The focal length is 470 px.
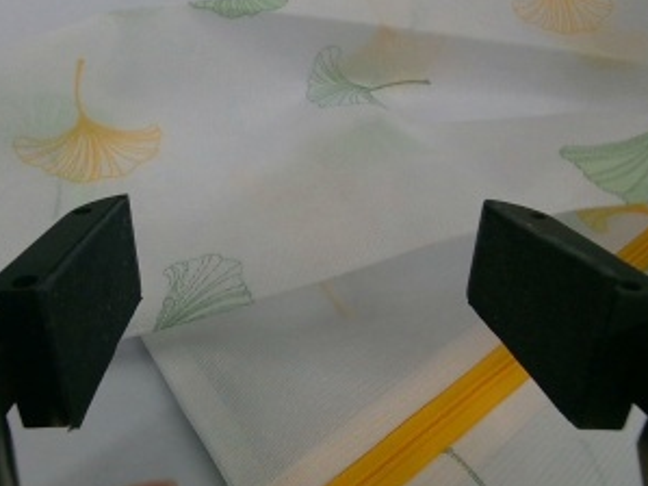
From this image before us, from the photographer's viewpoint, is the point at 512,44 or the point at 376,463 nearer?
the point at 376,463

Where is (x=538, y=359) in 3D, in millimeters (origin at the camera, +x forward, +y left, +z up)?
(91, -39, -21)

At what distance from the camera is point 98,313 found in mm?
84

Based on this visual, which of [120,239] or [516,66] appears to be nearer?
[120,239]

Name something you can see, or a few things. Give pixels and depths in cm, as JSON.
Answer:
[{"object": "cloth", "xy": [269, 142], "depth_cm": 20.2}]

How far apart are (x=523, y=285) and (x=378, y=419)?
0.065 m

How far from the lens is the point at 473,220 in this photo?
189 mm

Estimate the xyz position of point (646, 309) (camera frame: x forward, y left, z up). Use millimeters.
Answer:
(76, -48, -10)

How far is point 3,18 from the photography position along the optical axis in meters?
0.236

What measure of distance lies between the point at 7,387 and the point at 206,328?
8.0cm

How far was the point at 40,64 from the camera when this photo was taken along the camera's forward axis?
8.51 inches

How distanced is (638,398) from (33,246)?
0.103 meters

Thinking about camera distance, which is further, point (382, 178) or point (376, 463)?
point (382, 178)

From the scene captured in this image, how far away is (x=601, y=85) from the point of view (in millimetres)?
246

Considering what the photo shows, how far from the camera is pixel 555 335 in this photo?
86mm

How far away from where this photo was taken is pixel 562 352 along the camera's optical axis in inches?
3.35

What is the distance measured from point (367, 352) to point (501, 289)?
0.060 metres

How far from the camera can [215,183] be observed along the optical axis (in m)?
0.184
